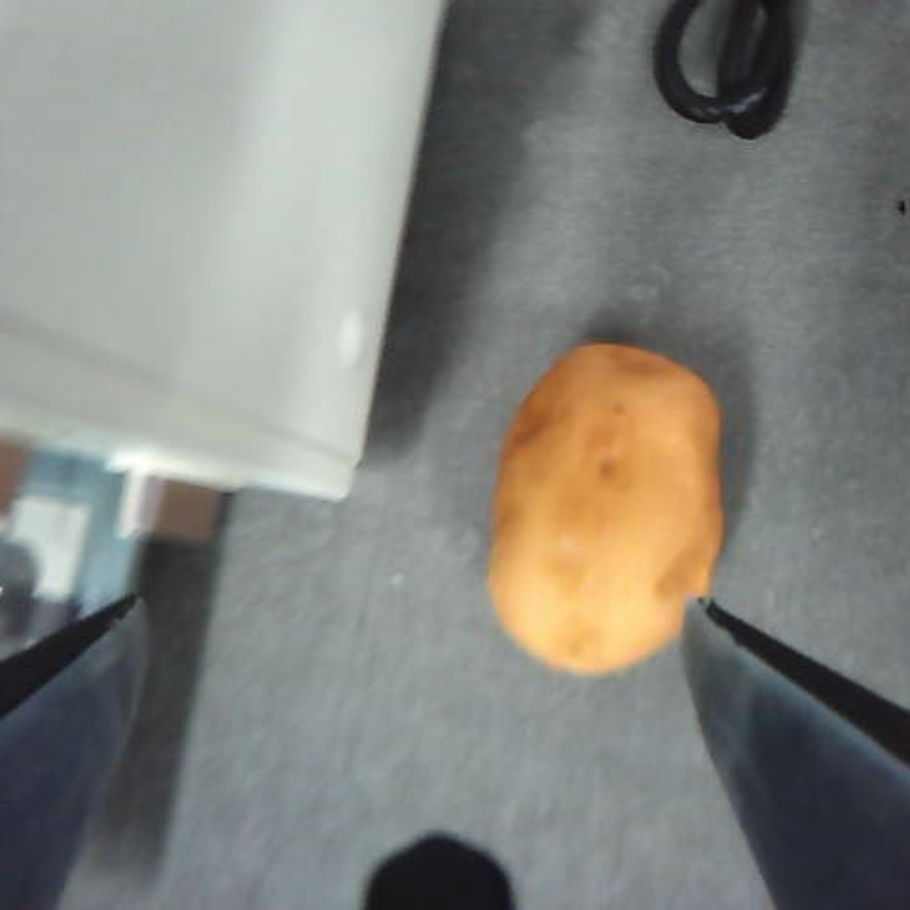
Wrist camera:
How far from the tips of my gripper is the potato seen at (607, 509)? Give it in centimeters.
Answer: 10.5 cm
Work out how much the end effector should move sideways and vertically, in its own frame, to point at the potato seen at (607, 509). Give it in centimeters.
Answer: right 4.8 cm, down 2.3 cm
